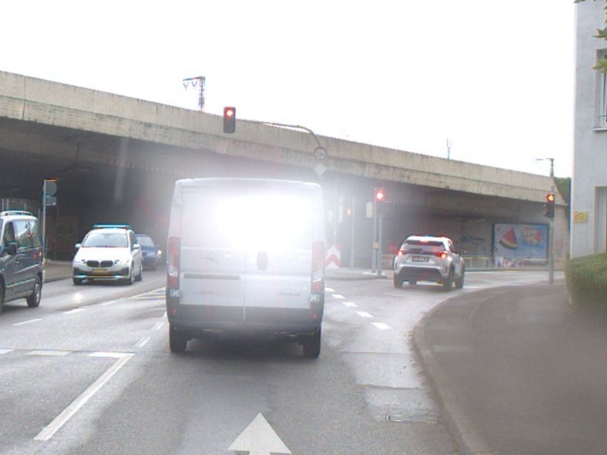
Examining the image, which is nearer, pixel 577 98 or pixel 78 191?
pixel 577 98

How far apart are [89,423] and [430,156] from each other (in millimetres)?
63355

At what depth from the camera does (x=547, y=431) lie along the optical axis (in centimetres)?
973

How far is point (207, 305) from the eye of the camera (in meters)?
15.0

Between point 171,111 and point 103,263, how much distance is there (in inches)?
817

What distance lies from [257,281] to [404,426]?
451 centimetres

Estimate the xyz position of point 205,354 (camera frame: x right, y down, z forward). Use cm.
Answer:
(-127, 157, 1553)

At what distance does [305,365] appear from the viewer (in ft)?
49.3

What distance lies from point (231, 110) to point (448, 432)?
39942 millimetres

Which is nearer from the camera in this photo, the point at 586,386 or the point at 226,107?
the point at 586,386

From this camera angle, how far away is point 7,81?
156 feet

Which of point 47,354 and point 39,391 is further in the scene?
point 47,354

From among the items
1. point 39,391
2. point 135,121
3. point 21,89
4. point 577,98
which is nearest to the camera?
point 39,391

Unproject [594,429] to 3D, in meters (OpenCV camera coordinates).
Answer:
(2.29, 1.53, 9.77)

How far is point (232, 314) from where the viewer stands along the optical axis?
1503 cm

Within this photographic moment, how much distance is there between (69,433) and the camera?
9589mm

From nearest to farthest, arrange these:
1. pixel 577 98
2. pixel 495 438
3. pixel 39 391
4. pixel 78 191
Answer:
1. pixel 495 438
2. pixel 39 391
3. pixel 577 98
4. pixel 78 191

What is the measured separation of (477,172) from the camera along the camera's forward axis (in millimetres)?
76565

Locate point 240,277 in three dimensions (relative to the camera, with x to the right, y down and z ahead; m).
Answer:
(-0.79, 0.59, 15.03)

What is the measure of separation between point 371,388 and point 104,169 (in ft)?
150

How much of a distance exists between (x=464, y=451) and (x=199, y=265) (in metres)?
6.20

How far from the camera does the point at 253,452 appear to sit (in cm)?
906

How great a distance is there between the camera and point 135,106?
53.4 meters
